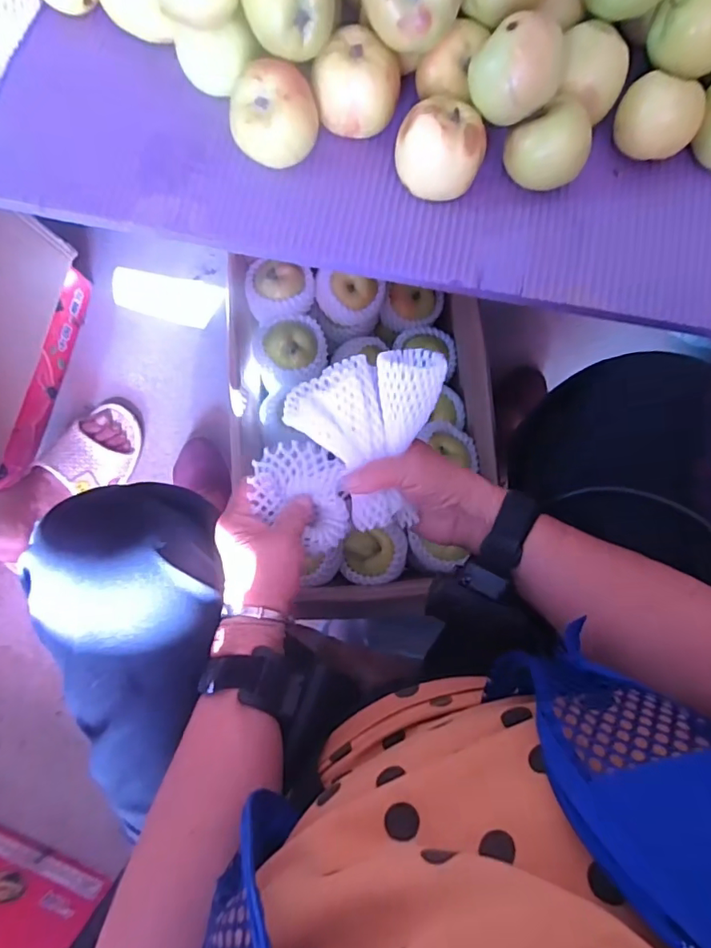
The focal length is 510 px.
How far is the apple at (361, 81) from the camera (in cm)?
38.4
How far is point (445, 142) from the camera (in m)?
0.351
